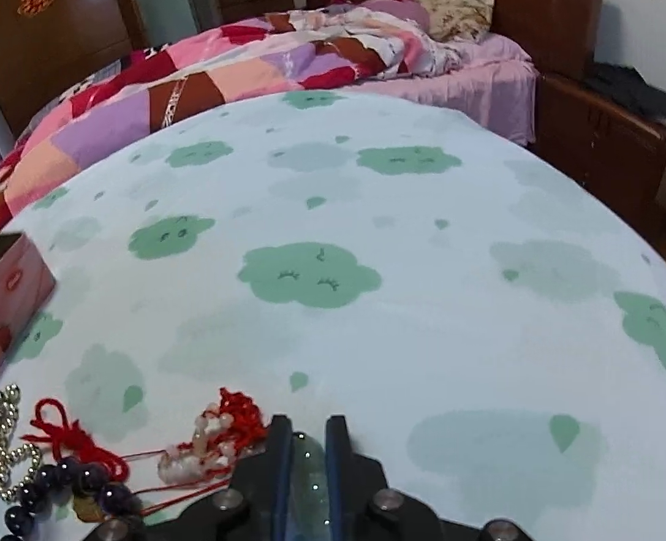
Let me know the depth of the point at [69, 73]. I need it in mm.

2155

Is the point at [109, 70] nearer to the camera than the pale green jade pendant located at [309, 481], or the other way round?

pale green jade pendant located at [309, 481]

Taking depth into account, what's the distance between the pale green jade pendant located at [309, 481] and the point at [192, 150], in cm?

30.6

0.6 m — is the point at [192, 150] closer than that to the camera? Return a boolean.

true

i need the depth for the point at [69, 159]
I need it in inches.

25.9

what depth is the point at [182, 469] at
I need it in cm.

11.2

